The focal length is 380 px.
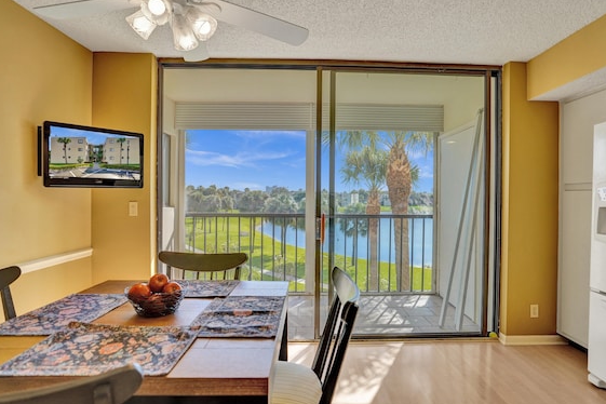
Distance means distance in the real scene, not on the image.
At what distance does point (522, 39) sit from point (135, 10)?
98.7 inches

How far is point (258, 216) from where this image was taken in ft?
14.4

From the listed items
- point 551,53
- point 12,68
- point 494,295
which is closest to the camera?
point 12,68

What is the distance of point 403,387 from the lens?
7.83 feet

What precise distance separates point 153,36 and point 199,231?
2.36m

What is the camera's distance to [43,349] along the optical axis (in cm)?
118

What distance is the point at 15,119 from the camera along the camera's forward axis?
2221mm

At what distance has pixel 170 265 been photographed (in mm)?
2405

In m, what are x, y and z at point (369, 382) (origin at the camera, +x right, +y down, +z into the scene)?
(0.43, 1.16, 2.44)

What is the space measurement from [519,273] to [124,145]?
10.6ft

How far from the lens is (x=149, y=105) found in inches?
115

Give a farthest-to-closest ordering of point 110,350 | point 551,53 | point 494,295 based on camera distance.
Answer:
point 494,295, point 551,53, point 110,350

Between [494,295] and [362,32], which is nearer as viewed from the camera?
[362,32]

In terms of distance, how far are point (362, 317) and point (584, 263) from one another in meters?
1.81

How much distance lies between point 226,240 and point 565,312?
3376 millimetres

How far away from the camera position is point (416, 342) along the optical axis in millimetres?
3086

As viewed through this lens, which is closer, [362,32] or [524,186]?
[362,32]

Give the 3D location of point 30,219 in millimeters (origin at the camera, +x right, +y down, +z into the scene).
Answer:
(-1661, 106, 2354)

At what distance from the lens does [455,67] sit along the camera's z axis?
306cm

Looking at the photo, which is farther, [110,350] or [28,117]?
[28,117]

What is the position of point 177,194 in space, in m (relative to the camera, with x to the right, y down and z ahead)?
(-1.40, -0.08, 4.24)

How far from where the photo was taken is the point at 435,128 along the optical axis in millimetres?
3408

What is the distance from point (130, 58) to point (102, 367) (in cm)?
255
